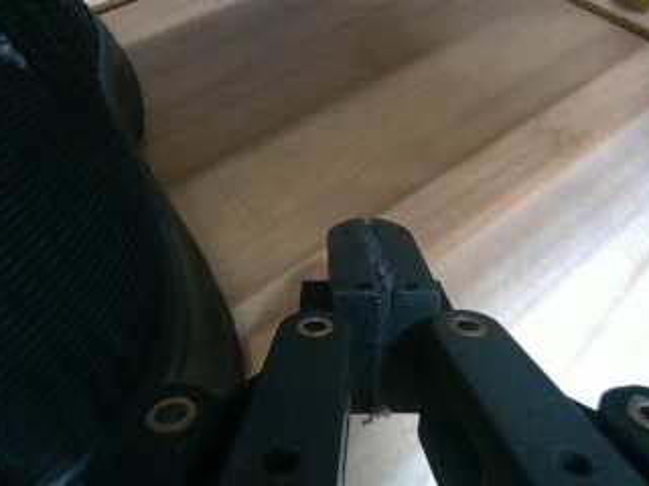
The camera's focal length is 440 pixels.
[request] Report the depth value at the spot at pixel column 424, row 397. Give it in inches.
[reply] 3.0
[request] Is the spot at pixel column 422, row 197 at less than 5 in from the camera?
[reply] No.
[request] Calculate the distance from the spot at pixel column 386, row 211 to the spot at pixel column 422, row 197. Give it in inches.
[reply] 0.6
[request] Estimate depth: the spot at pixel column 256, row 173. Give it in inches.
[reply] 6.5
